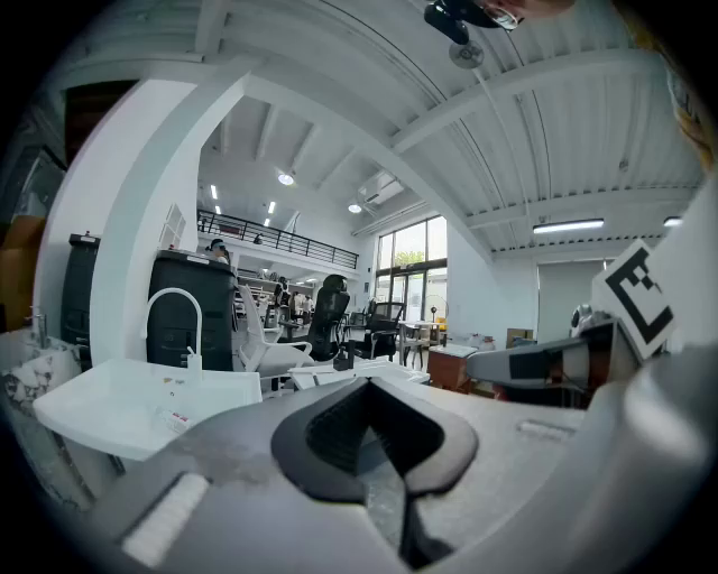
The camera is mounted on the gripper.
Measure the spot at (x=478, y=333) to the spot at (x=219, y=246), straight line.
A. 11.72 m
B. 1.19 m
C. 2.55 m
D. 5.47 m
D

What depth would a depth sensor at the camera report for the spot at (x=259, y=201)?
A. 5.07 m
B. 10.47 m
C. 2.46 m
D. 1.19 m
A

For this image, determine the depth of the spot at (x=433, y=232).
A. 17.13 m
B. 5.24 m
C. 2.90 m
D. 9.48 m
B

is the spot at (x=219, y=246) nearer to camera compared to the spot at (x=407, y=239)
A. No
B. Yes
B

Report the depth value at the spot at (x=415, y=179).
A. 0.67 m
B. 1.05 m
C. 1.64 m
C

What distance separates the spot at (x=309, y=183) from the camera?
A. 2.97 m
B. 5.55 m
B

